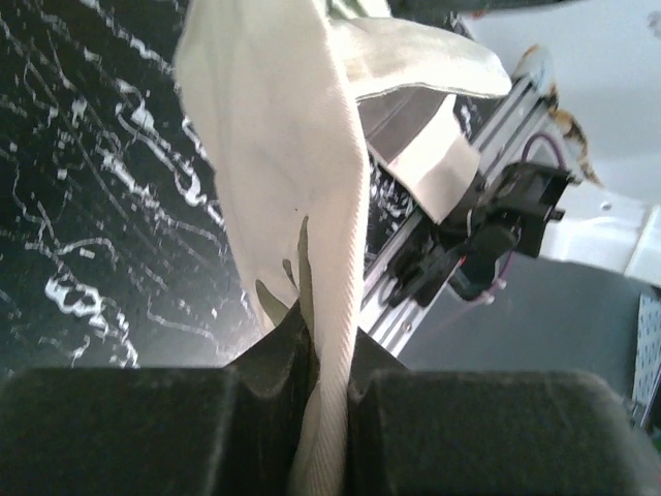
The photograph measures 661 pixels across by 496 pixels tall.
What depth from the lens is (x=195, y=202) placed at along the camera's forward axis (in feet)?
1.195

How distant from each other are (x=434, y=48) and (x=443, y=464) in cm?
13.7

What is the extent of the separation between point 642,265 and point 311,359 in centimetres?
35.6

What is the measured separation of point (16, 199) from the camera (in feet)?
0.987

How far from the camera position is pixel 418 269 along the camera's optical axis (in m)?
0.470

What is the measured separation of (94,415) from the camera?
0.032 metres

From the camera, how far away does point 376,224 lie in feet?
1.501

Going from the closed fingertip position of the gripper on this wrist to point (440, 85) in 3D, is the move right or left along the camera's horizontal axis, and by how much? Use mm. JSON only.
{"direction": "right", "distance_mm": 39}

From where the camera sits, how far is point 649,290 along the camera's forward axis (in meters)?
0.729

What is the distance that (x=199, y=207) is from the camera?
0.366 m

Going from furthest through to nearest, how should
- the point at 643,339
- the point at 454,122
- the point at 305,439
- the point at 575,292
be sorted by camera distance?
the point at 643,339 > the point at 575,292 > the point at 454,122 > the point at 305,439

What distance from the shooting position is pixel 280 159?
0.137 metres

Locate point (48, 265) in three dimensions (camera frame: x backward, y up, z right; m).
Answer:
(-0.308, -0.010, -0.211)

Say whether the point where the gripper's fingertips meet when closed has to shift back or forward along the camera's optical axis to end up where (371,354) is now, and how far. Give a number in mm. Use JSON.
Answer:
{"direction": "back", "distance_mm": 61}

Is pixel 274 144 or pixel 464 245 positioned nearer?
pixel 274 144

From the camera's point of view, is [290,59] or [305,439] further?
[290,59]

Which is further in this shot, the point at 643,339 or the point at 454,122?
the point at 643,339

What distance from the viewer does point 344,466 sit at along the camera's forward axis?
67 mm

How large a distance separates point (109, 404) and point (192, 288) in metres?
0.340

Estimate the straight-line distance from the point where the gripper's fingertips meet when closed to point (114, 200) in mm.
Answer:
259

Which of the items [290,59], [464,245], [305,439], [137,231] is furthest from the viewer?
[464,245]

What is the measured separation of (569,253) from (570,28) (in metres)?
0.361

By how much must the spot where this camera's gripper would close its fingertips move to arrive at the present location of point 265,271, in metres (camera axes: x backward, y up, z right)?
(-0.025, 0.010, -0.024)

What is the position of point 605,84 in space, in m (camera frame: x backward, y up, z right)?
(-0.553, 0.232, 0.392)

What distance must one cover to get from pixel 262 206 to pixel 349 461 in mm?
111

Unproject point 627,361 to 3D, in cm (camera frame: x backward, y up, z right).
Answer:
(-68.0, -18.6, 51.8)

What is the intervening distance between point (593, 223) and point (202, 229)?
0.342 m
